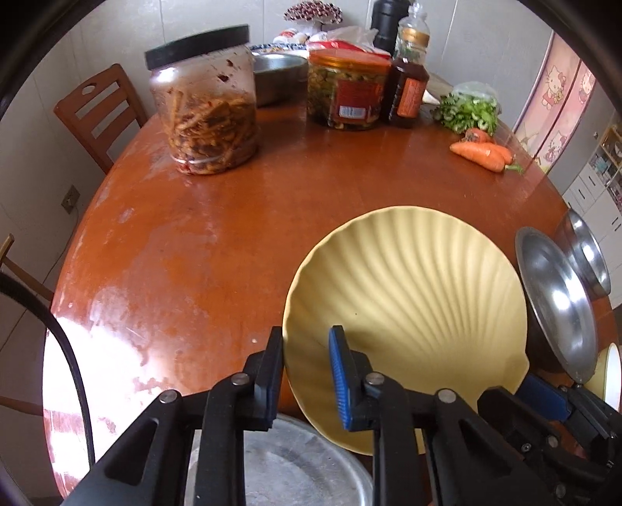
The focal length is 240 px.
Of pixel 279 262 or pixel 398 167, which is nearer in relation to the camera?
pixel 279 262

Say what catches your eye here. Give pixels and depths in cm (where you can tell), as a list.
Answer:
- chair [97, 113]
- table [218, 233]: 17.2 cm
- shell plate [420, 288]: 14.2 cm

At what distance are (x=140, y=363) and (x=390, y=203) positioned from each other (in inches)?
9.12

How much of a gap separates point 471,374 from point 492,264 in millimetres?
75

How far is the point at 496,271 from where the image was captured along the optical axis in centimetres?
12.6

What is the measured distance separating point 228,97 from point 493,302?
9.91 inches

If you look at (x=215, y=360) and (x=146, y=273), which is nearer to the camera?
(x=215, y=360)

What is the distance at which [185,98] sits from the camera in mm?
133

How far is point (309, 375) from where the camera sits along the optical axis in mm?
110

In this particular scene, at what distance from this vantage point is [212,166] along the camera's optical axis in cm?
19.7

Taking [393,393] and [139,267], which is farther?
[139,267]

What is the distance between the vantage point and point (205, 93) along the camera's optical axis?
0.14 meters

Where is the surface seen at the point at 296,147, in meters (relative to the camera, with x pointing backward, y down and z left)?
(-0.230, -0.132, 0.013)

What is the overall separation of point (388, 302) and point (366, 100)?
0.23m

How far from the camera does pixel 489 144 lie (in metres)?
0.24

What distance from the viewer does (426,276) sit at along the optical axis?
0.14 m

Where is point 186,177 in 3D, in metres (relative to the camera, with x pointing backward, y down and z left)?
(-0.204, -0.094, 0.122)

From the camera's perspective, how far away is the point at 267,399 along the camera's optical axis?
71mm
